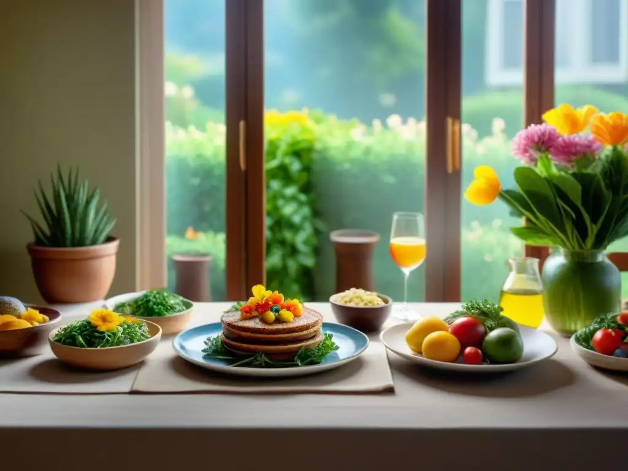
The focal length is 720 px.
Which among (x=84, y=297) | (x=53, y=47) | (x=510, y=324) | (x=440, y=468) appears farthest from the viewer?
(x=53, y=47)

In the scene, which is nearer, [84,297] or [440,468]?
[440,468]

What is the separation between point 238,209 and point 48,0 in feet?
3.58

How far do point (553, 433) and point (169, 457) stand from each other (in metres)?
0.58

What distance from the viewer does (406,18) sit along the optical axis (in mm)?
3033

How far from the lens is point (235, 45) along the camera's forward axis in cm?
296

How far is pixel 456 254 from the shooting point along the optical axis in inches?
120

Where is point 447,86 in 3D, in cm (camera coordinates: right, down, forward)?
(55, -62, 299)

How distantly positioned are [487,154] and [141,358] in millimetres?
2099

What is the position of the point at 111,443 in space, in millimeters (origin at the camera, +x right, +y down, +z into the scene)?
(-307, 314, 1095)

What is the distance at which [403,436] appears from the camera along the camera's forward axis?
3.59ft

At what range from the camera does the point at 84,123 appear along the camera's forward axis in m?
2.85

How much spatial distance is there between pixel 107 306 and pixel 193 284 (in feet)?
4.57

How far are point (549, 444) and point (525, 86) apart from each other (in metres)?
2.18

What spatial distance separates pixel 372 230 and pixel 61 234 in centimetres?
145

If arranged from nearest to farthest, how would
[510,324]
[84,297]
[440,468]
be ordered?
[440,468] → [510,324] → [84,297]

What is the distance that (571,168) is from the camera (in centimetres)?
162

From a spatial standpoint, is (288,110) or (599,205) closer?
(599,205)

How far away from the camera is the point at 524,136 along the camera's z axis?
1.63 meters

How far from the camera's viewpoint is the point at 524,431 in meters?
1.09

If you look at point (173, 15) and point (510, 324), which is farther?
point (173, 15)

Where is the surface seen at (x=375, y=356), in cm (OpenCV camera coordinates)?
(12, 24, 146)

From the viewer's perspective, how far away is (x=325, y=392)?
125cm
